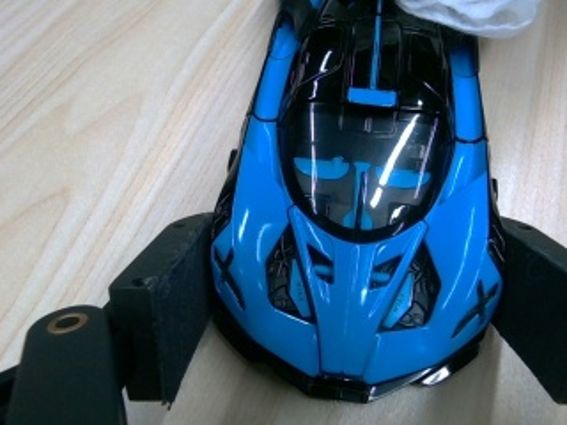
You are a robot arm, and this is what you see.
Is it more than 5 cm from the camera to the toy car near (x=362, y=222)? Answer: Yes.
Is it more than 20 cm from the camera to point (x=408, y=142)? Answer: No.
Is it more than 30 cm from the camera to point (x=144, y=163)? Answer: No.
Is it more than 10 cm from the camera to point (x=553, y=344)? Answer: No.
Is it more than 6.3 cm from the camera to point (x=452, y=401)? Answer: Yes.
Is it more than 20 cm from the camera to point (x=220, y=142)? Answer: No.
